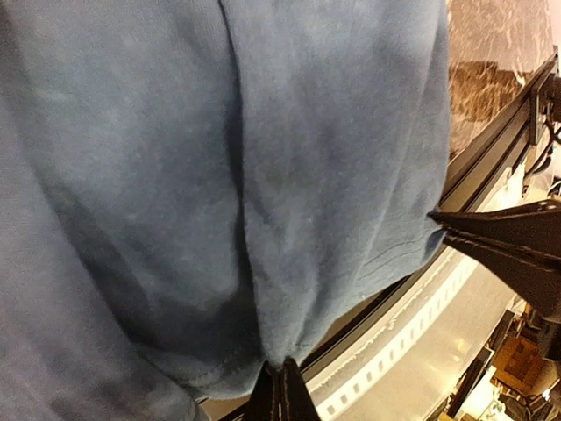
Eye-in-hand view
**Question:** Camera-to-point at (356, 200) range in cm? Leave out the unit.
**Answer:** 8.4

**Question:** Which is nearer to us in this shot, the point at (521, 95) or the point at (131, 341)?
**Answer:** point at (131, 341)

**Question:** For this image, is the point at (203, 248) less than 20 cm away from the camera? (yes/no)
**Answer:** Yes.

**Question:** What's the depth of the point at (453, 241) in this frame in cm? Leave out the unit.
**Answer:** 12.4

